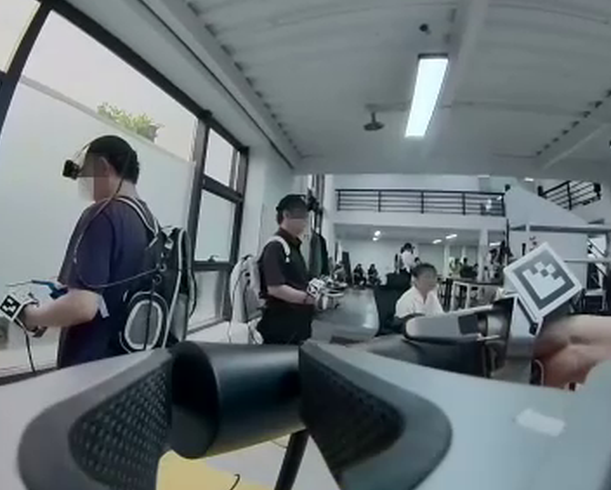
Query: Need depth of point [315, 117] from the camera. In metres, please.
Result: 2.98
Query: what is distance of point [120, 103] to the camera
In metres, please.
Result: 1.32
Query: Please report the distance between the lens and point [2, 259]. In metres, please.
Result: 0.72
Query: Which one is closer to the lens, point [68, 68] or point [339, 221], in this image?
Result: point [68, 68]
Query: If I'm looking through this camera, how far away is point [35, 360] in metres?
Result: 0.93
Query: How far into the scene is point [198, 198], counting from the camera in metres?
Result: 2.23
